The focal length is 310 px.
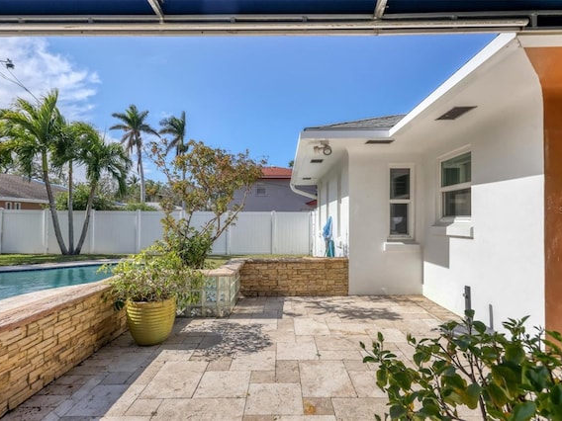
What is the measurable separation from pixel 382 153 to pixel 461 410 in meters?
4.98

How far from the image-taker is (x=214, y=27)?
7.10ft

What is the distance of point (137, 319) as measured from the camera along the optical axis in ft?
13.3

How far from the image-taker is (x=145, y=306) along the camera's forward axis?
404 cm

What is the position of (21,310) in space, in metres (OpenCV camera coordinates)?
(-2.49, 0.96, 2.99)

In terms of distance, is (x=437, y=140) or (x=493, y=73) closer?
(x=493, y=73)

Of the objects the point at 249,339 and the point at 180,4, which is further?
the point at 249,339

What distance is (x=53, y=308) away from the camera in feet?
10.5

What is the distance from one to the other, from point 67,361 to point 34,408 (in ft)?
2.34

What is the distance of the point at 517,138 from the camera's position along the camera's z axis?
3.90 meters

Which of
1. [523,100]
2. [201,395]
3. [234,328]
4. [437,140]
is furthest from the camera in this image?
[437,140]

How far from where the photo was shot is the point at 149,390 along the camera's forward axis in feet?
9.94

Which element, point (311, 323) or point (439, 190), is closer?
point (311, 323)

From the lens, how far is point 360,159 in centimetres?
672

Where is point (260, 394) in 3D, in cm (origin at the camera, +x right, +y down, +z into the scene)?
(-19, 175, 298)

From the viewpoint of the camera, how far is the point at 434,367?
3.78 ft

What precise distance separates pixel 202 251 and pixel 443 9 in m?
5.50

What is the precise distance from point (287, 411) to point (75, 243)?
14.5 meters

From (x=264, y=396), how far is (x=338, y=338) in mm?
1738

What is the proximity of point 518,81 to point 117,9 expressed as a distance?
12.5 ft

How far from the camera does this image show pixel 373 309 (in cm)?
576

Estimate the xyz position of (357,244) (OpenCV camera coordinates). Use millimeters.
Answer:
(1633, 729, 6727)

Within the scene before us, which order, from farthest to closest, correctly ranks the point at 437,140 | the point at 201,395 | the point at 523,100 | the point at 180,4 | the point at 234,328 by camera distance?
the point at 437,140
the point at 234,328
the point at 523,100
the point at 201,395
the point at 180,4
